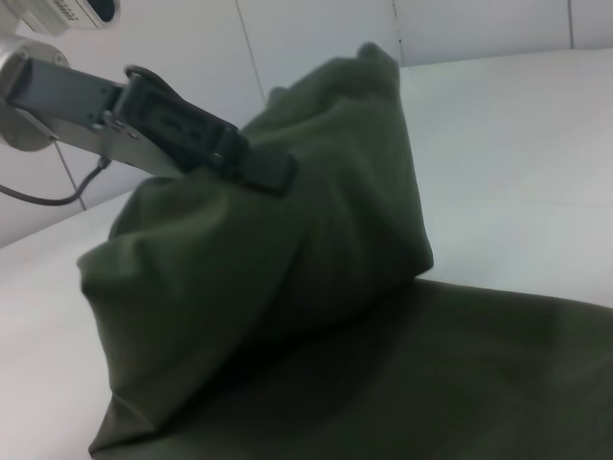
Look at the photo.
distance the point at column 354, row 18 and the point at column 533, row 241
Give it in cm.
=> around 87.2cm
Is it the case that the point at column 455, row 118 lies farther from the camera than the point at column 486, row 269? (Y/N)
=> Y
Is the camera more than 100cm away from the point at column 436, row 260? (Y/N)
=> N
